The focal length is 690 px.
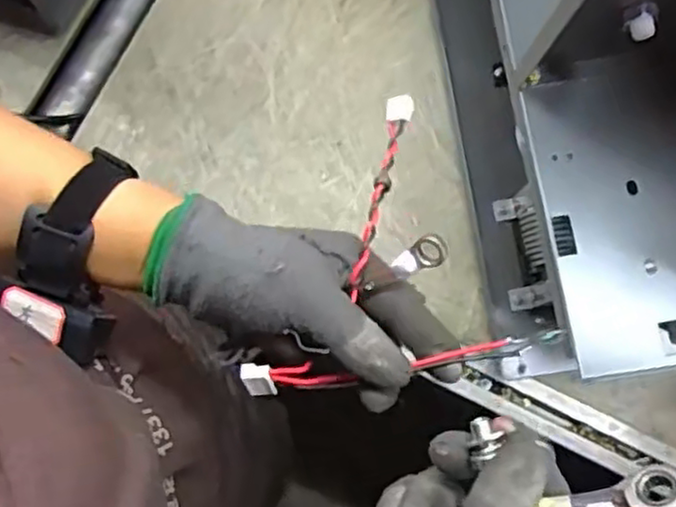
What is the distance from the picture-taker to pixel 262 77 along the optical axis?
24.64 inches

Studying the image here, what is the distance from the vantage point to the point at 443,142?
2.038 ft

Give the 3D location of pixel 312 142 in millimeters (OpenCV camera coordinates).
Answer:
(-23, -99, 617)

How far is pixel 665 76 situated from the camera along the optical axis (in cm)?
44.7

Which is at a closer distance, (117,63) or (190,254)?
(190,254)

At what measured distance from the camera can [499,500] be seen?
0.275 meters

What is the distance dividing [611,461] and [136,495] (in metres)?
0.441

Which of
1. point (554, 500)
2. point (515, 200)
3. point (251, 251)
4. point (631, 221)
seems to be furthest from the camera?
point (515, 200)

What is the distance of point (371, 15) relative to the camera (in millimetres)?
641

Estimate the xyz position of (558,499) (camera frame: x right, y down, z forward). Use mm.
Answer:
(95, 107, 302)

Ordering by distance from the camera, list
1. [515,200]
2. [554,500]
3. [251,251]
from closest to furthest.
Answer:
1. [554,500]
2. [251,251]
3. [515,200]

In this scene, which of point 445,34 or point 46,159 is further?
point 445,34

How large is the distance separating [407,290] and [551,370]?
26.8 centimetres

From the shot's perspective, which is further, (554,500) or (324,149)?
(324,149)

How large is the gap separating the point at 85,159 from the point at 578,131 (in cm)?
32.3

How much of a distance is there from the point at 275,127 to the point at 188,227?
11.77 inches

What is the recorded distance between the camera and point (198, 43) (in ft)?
2.055

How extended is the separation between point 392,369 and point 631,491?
4.39 inches

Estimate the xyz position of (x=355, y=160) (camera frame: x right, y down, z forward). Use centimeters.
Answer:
(1.5, -8.2, 61.1)

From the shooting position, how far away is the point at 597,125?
0.475 meters

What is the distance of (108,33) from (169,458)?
1.344 feet

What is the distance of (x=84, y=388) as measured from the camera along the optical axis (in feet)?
0.910

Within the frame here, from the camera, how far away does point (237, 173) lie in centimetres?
60.8
